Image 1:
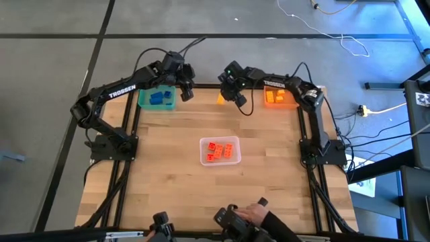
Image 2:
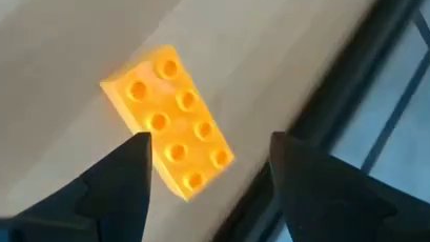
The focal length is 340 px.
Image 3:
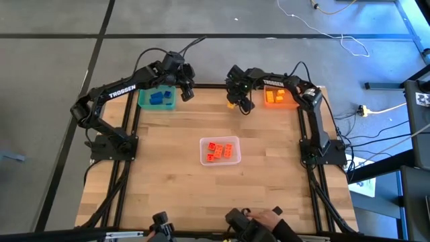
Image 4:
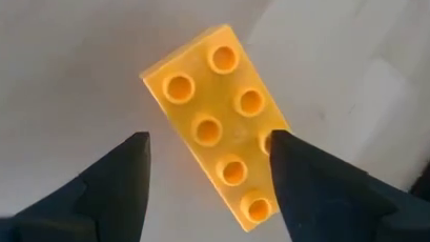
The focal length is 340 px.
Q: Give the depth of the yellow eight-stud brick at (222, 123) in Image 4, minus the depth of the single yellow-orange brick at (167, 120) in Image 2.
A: -4.6 centimetres
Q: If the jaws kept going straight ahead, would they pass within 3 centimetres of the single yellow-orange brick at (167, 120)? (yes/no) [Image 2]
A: yes
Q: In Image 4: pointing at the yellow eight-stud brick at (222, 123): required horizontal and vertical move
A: right 0.4 centimetres and up 1.0 centimetres
